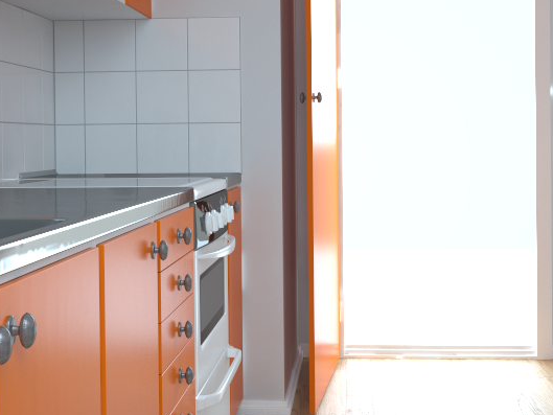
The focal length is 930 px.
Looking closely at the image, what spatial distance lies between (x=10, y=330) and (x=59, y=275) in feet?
0.62

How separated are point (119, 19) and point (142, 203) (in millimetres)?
1690

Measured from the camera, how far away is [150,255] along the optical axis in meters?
1.80

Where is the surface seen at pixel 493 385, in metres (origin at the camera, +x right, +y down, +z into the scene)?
(0.86, 0.70, 3.70)

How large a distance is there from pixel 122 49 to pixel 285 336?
1.19 m

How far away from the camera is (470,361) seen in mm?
4097

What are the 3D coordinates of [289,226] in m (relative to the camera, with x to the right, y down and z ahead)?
(0.05, 0.07, 3.61)

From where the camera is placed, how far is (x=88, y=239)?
1.38m

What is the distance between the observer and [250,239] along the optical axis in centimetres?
329

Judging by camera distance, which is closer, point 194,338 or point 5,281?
point 5,281

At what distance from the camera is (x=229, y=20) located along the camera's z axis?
10.6 ft

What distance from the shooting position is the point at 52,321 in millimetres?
1217

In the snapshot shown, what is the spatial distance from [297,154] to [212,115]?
967 mm

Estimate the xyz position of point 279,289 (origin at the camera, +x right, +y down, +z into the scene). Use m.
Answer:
(0.01, 0.29, 3.29)

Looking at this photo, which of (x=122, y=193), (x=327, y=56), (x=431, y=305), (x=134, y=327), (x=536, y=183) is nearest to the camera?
(x=134, y=327)

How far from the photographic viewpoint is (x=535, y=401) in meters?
3.46

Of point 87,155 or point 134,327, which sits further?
point 87,155

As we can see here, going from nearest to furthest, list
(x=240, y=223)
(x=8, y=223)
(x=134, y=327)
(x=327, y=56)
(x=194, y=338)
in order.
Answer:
(x=8, y=223), (x=134, y=327), (x=194, y=338), (x=240, y=223), (x=327, y=56)

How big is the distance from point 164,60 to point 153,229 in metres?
1.55

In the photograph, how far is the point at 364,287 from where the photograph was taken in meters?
12.9

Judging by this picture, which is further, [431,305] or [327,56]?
[431,305]

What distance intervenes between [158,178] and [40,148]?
0.54m

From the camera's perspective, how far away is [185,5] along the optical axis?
3.24 meters
